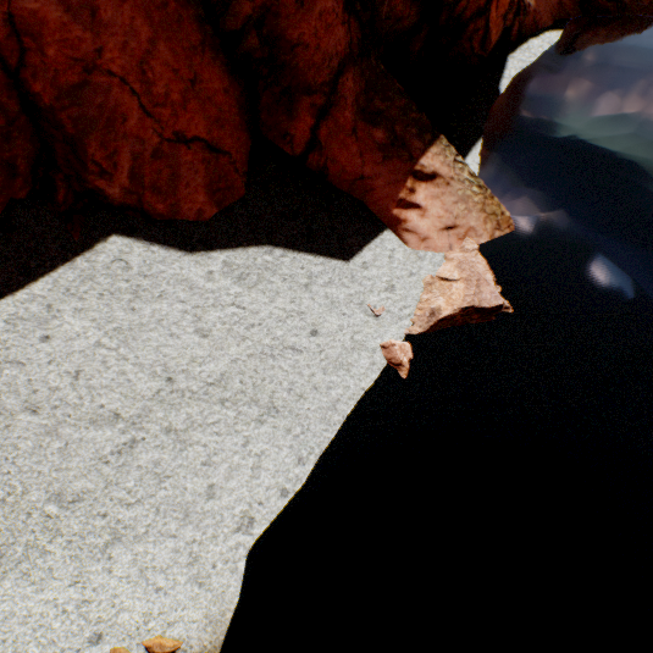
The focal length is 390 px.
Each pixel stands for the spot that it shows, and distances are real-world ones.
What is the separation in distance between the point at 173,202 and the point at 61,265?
2564mm

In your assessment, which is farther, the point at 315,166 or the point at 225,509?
the point at 315,166

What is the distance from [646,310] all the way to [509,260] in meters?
3.31

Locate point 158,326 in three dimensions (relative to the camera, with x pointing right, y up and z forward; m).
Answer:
(-3.32, 0.00, 7.68)

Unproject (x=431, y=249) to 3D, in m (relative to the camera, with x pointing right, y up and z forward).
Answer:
(2.83, 2.08, 10.52)

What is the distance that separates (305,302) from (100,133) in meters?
5.46

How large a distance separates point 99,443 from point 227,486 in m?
2.29

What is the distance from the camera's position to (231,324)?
8108 mm

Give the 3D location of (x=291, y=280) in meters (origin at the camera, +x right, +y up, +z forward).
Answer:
(-0.81, 1.06, 8.90)

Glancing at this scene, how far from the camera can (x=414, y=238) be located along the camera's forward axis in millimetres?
10447

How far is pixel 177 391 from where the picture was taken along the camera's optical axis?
7310mm

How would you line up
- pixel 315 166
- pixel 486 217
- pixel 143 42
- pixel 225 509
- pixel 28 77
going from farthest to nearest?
pixel 486 217
pixel 315 166
pixel 143 42
pixel 28 77
pixel 225 509

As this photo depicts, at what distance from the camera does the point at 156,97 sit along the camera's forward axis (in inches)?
330

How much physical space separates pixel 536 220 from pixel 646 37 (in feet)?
57.2

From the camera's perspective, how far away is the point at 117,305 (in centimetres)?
762

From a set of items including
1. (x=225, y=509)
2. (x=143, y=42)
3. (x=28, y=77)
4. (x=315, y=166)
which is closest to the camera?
(x=225, y=509)

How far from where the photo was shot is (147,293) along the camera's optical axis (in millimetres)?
7852

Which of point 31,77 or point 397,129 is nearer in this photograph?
point 31,77

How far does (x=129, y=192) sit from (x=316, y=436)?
640cm

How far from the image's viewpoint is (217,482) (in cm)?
689

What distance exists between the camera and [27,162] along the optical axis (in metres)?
7.83

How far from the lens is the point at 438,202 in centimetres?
1077

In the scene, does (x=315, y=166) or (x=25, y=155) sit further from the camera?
(x=315, y=166)
